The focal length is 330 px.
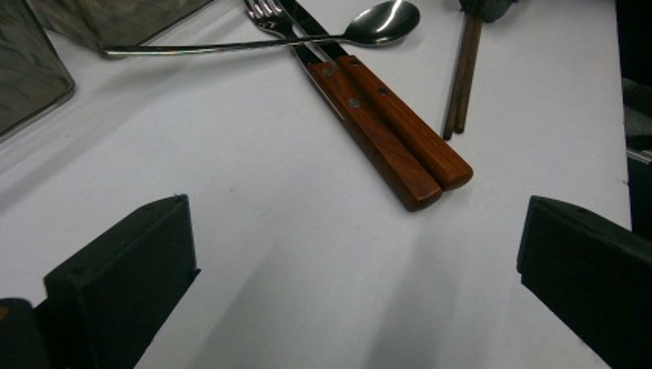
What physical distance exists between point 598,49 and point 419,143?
0.201 meters

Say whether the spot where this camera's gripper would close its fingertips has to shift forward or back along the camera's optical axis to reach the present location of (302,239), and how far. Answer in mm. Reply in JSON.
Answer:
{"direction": "forward", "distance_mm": 19}

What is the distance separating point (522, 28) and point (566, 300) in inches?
9.81

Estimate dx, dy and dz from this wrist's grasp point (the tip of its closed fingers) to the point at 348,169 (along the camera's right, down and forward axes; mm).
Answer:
(1, -14, 41)

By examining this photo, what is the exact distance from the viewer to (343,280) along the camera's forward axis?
0.408 ft

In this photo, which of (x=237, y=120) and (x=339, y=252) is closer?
(x=339, y=252)

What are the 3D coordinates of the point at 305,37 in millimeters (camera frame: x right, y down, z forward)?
(-12, -86, 196)

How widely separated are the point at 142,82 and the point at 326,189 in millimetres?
114

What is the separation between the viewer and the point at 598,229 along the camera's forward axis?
0.066 meters

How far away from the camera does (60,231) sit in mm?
123

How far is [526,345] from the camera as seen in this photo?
0.386 ft

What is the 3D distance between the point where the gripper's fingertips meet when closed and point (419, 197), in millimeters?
37

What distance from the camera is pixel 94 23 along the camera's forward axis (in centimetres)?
16.5

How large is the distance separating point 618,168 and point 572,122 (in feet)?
0.114

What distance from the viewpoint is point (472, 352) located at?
11.4 centimetres

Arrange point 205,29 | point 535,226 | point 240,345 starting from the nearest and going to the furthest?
point 535,226
point 240,345
point 205,29

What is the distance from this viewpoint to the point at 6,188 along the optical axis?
0.131 m

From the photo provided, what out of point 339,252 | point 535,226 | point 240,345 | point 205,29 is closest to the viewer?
point 535,226

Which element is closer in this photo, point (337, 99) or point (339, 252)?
point (339, 252)

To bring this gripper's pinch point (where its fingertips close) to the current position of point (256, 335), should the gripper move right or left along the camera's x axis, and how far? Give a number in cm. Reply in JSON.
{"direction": "left", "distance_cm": 3.3}

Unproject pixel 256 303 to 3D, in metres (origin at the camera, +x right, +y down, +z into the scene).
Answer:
(-0.024, 0.042, 0.116)

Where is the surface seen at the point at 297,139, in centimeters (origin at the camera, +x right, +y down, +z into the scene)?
(-1.4, -2.2, 16.2)

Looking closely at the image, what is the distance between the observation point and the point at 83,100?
16.2 cm

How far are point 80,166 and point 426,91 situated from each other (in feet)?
0.582

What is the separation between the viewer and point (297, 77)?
188 mm

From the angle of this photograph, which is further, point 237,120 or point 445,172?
point 237,120
